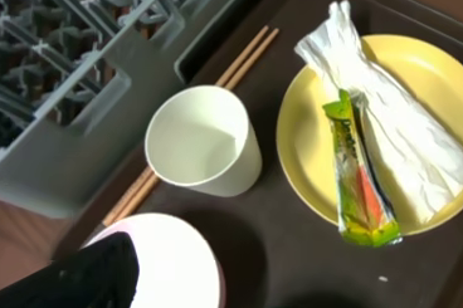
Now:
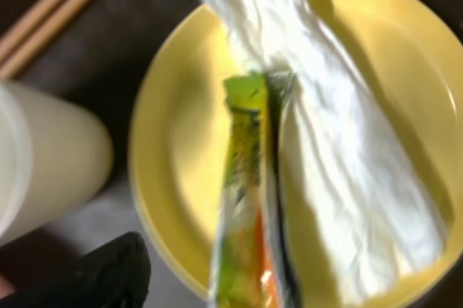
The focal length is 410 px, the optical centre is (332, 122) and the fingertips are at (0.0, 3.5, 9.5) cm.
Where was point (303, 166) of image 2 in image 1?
[378, 142]
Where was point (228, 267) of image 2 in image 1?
[345, 195]
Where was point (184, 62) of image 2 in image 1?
[298, 99]
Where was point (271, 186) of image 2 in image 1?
[363, 153]
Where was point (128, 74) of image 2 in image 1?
[265, 115]
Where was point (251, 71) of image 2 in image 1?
[338, 95]
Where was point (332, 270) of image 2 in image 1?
[409, 201]
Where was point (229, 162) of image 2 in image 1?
[335, 144]
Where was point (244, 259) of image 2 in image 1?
[353, 192]
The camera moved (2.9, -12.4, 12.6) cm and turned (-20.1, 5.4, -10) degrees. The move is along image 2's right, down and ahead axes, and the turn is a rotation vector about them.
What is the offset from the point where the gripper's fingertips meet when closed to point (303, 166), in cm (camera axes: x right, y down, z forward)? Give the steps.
Same point in image 1: (378, 142)
Lens distortion: small
Corrected for the turn = (378, 142) rotated by (20.1, -5.4, 10) degrees = (349, 0)
Parallax in y = 0 − 166 = -166 px
Pixels from centre = 0 − 122 = -122 px
Depth = (focal length × move down − pixels from centre × move ahead) / parallax = (410 × (-12.4) − (-122) × 12.6) / (-166) = (-5084 − (-1537.2)) / (-166) = -3546.8 / (-166) = 21.4 cm
Right of the camera = (x − centre x) × depth / focal length = (303 − 332) × 21.4 / 410 = -1.5 cm
Down from the camera = (y − centre y) × depth / focal length = (166 − 122) × 21.4 / 410 = 2.3 cm
Offset = (right, down, depth) − fingertips = (-1.5, 2.3, 21.4) − (0.0, 3.5, 9.5) = (-1.5, -1.2, 11.9) cm
Between the fingers? no
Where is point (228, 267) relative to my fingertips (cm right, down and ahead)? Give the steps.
Same point in image 1: (345, 195)
Lens distortion: small
Corrected for the turn = (345, 195) rotated by (20.1, -5.4, 10) degrees = (306, 48)
Parallax in y = 48 − 267 = -219 px
Pixels from centre = 48 − 122 = -74 px
Depth = (focal length × move down − pixels from centre × move ahead) / parallax = (410 × (-12.4) − (-74) × 12.6) / (-219) = (-5084 − (-932.4)) / (-219) = -4151.6 / (-219) = 19.0 cm
Right of the camera = (x − centre x) × depth / focal length = (228 − 332) × 19.0 / 410 = -4.8 cm
Down from the camera = (y − centre y) × depth / focal length = (267 − 122) × 19.0 / 410 = 6.7 cm
Offset = (right, down, depth) − fingertips = (-4.8, 6.7, 19.0) − (0.0, 3.5, 9.5) = (-4.8, 3.2, 9.5) cm
Between the fingers? no
